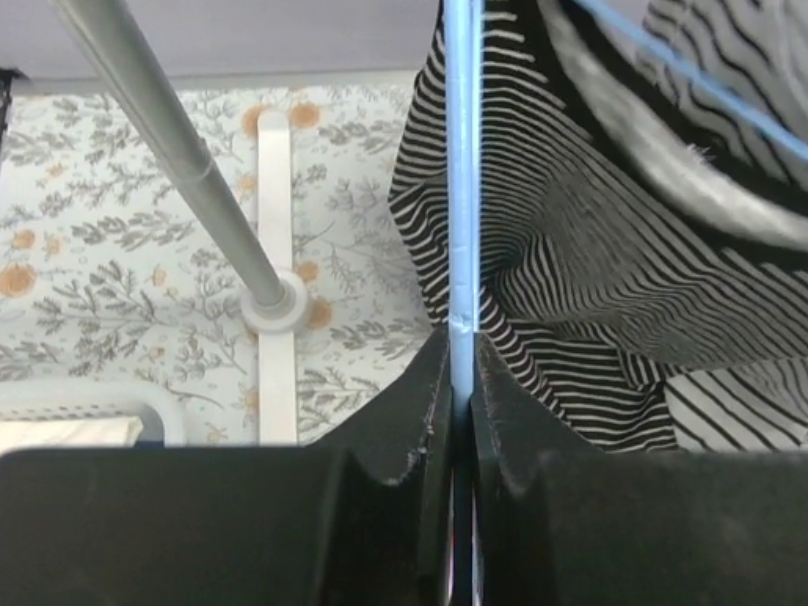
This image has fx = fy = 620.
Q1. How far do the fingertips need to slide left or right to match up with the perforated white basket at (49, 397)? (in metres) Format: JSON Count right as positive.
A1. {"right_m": -0.278}

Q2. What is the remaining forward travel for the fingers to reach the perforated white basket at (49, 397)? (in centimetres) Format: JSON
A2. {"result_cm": 11.0}

